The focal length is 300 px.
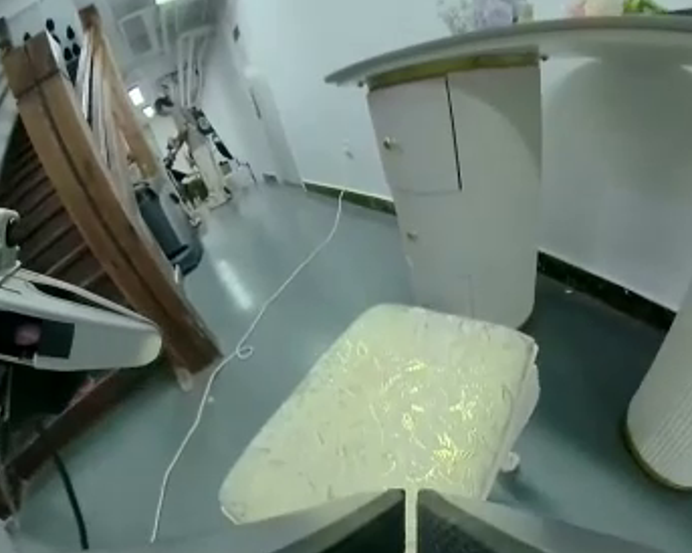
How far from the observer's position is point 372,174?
6.498ft

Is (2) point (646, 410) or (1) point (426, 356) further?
(2) point (646, 410)

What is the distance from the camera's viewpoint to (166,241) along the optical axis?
7.214 ft

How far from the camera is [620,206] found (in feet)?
2.195

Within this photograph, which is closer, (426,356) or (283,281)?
(426,356)

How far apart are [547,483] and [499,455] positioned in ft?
1.539

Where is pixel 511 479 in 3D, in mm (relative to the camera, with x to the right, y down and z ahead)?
(355, 441, 507)

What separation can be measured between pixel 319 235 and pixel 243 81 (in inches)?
106.82

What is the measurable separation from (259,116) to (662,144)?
3.800m

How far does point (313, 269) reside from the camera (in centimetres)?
167.4

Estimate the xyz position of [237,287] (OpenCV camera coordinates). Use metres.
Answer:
(-0.634, 0.052, 1.804)

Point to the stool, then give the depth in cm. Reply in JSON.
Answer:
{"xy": [398, 406], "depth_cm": 29.2}

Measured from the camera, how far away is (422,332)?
36.9 centimetres

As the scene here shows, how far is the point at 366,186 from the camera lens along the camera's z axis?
83.48 inches

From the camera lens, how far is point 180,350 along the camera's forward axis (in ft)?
3.788

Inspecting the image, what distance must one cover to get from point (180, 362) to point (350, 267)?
0.874 meters

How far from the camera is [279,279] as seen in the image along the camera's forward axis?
1.708m

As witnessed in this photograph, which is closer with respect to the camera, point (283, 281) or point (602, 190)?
point (602, 190)
